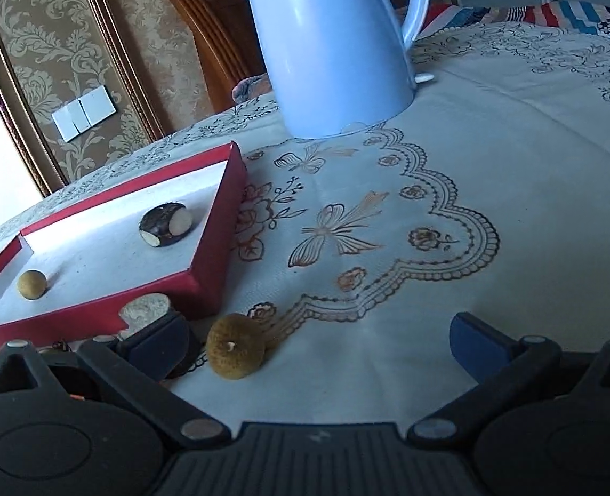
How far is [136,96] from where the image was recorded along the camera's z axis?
102.6 cm

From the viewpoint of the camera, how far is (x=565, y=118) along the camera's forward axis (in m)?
0.263

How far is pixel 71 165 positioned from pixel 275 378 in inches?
39.54

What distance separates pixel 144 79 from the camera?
1080 mm

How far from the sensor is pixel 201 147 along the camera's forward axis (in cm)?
49.8

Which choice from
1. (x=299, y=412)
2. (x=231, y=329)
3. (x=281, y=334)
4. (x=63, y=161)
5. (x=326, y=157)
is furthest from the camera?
(x=63, y=161)

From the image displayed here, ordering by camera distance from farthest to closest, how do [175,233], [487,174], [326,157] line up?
[326,157]
[175,233]
[487,174]

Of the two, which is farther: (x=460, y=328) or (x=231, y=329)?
(x=231, y=329)

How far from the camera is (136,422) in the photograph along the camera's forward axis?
0.058 m

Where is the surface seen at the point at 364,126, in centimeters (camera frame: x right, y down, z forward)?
(5.8, -11.9, 37.5)

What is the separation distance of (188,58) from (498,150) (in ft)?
3.910

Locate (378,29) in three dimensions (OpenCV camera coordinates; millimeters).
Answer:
(71, -212, 342)

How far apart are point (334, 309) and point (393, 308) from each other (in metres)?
0.030

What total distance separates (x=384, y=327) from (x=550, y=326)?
7.4cm

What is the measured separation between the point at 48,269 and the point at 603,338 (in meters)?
0.464

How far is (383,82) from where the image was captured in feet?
1.194

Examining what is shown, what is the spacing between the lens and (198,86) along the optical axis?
4.019ft

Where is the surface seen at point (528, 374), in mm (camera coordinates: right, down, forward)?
(46, 27, 70)

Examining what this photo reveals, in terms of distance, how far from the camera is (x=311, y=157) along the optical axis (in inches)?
13.88

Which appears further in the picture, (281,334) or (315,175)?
(315,175)

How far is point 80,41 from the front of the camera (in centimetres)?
85.7

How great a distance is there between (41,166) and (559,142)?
1071 mm

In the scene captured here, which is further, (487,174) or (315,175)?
(315,175)
